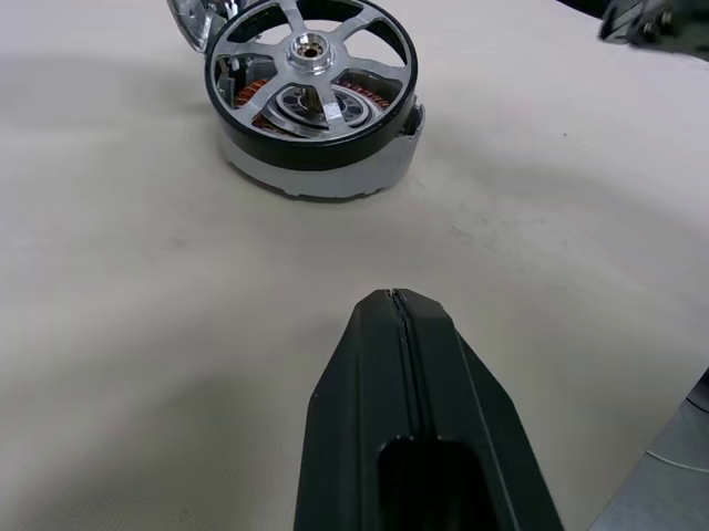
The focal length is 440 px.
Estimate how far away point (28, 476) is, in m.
0.09
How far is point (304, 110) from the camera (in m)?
0.18
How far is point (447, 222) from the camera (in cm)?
19.6
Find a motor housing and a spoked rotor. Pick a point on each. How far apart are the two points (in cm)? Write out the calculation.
Motor housing: at (316, 165), depth ~ 17.9 cm
Spoked rotor: at (311, 66), depth ~ 17.4 cm
Offset in the image plane ~ 3.9 cm
Depth offset = 17.9 - 17.4 = 0.5 cm
Distance = sqrt(offset in the image plane**2 + depth offset**2) = sqrt(3.9**2 + 0.5**2) = 3.9 cm
